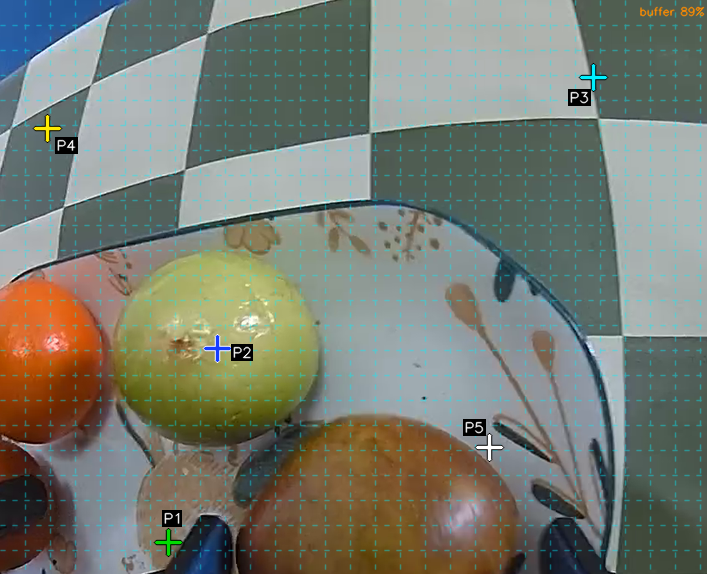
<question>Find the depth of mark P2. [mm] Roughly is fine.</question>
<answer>112 mm.</answer>
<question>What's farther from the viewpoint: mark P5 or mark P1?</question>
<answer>Mark P1.</answer>
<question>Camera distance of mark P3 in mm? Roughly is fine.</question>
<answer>158 mm.</answer>
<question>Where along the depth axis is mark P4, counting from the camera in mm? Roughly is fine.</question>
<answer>252 mm.</answer>
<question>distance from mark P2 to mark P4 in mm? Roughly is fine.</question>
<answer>230 mm.</answer>
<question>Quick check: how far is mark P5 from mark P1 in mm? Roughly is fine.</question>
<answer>121 mm.</answer>
